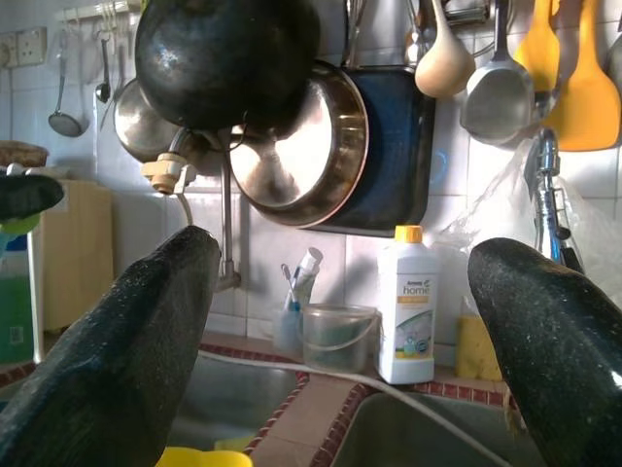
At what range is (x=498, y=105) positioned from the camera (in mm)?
522

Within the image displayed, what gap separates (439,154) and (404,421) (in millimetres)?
403

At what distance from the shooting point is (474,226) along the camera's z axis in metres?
0.605

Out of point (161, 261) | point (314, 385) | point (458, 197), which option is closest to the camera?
point (161, 261)

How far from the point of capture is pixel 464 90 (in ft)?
1.788

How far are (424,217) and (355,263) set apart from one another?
0.138m

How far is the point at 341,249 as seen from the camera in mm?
679

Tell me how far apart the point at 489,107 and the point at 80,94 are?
2.732ft

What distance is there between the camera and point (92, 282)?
76.0 cm

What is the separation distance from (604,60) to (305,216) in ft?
1.547

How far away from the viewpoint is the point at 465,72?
53.7 cm

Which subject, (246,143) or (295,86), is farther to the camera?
(246,143)

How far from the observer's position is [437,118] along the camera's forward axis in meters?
0.615

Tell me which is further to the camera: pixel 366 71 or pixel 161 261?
pixel 366 71

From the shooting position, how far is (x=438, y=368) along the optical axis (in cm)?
61.1

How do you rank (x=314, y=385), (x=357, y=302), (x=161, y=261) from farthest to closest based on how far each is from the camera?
(x=357, y=302) → (x=314, y=385) → (x=161, y=261)

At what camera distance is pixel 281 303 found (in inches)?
28.01

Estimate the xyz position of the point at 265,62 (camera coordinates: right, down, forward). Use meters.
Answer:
(-0.068, -0.229, 0.554)

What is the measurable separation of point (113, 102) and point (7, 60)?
0.349 meters

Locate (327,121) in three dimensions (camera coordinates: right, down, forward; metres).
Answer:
(0.020, -0.151, 0.570)

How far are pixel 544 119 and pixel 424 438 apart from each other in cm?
47.6

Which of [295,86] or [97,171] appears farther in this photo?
[97,171]

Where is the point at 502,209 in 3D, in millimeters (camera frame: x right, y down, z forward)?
(276, -22, 569)
